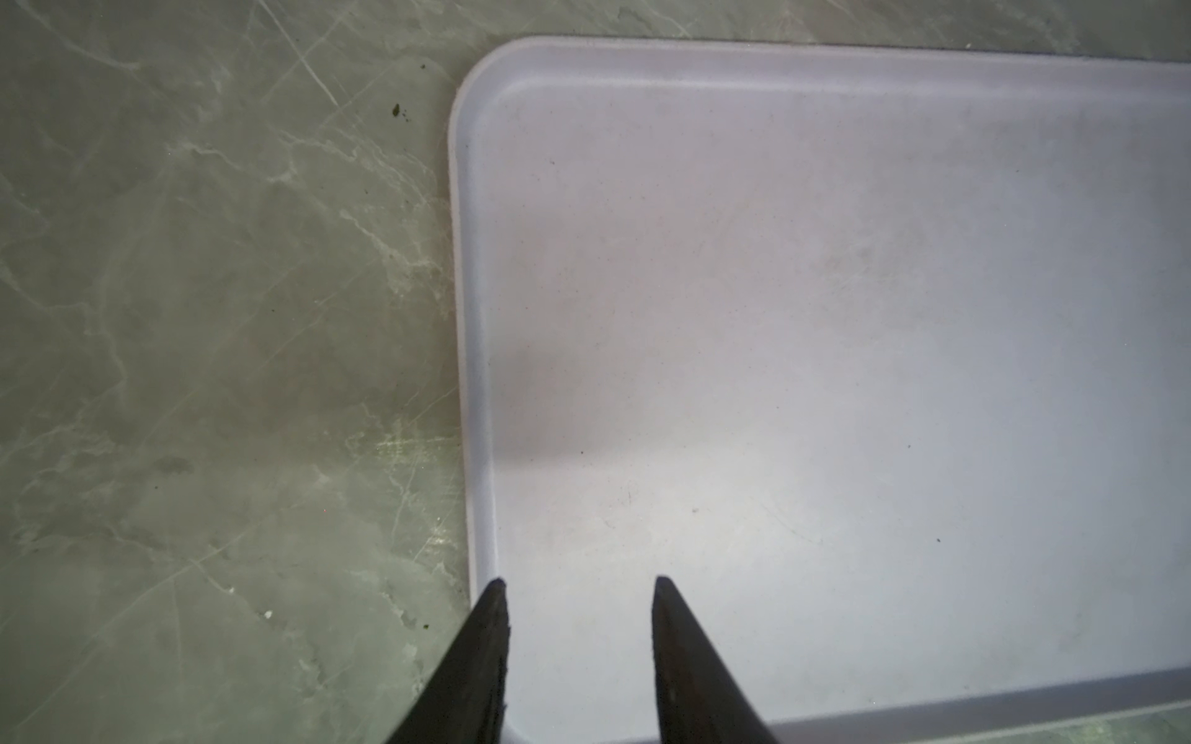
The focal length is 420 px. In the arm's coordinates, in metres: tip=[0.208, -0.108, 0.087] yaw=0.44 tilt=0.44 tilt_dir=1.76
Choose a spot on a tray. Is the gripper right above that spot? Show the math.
Tray: pixel (825, 274)
Where the gripper would land: (556, 492)
Offset right in the picture ≈ 0.113 m
Offset up in the picture ≈ 0.083 m
Picture right, in the arm's axes = (cos(yaw), sin(yaw)) = (cos(0.44), sin(0.44)) = (0.905, 0.426)
Picture up, in the arm's axes = (-sin(yaw), cos(yaw)) = (-0.426, 0.905)
Move = offset right * picture right + offset up * picture up = 0.113 * (0.905, 0.426) + 0.083 * (-0.426, 0.905) = (0.067, 0.123) m
New position = tip + move = (0.208, -0.108) + (0.067, 0.123) = (0.275, 0.015) m
Distance to move = sqrt(0.067^2 + 0.123^2) = 0.140 m
Lined up (within 0.02 m)? 0.140 >= 0.02, so no
